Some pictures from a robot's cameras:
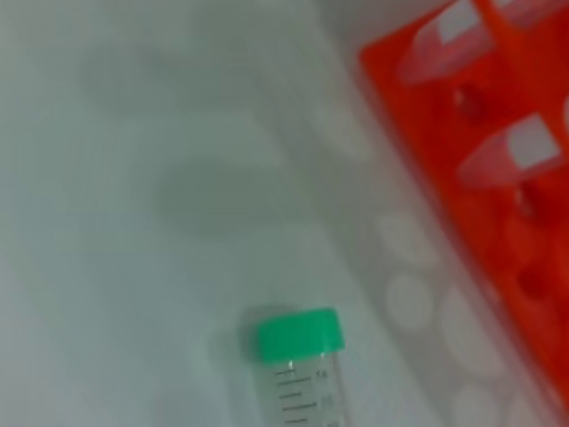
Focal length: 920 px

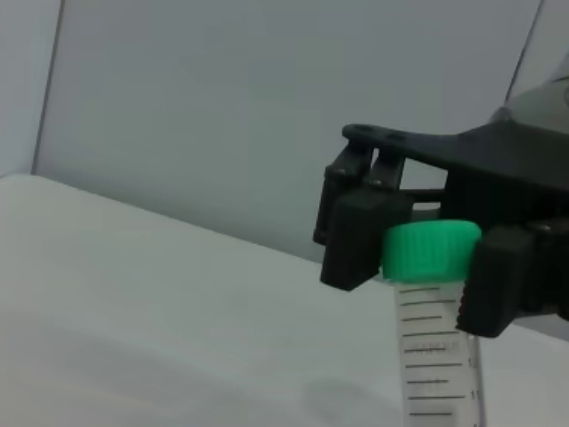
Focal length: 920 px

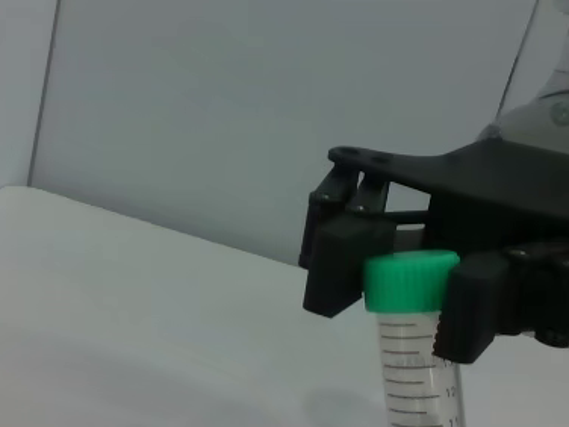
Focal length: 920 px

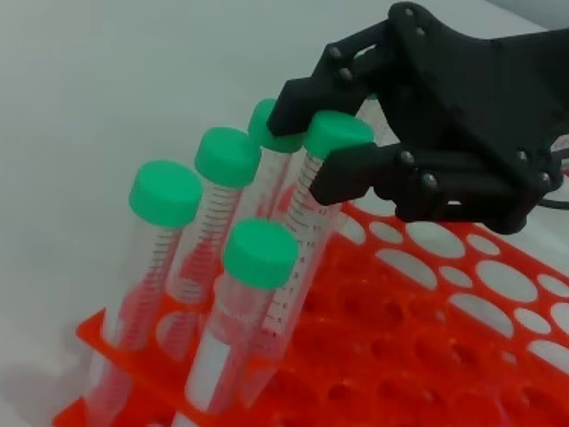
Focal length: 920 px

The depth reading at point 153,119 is 53.1 centimeters.
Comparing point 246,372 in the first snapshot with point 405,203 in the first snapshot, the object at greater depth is point 405,203 in the first snapshot.
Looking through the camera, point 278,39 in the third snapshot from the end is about 77.4 centimeters away.
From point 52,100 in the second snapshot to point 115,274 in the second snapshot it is 22.2 centimeters.
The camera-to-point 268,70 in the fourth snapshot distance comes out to 63.4 centimeters.
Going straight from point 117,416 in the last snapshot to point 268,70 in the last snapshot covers 35.5 centimeters.
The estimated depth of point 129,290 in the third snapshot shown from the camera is 68.0 centimeters.
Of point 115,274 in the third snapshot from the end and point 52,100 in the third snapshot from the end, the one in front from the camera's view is point 115,274 in the third snapshot from the end.
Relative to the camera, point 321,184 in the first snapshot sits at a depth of 25.4 centimeters.
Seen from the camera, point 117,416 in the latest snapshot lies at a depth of 32.7 centimeters.
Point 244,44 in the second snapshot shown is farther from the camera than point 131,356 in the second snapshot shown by 20.6 centimeters.
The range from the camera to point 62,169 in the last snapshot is 46.1 centimeters.
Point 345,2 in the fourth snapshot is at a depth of 78.9 centimeters.
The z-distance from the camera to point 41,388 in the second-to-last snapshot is 52.9 centimeters.
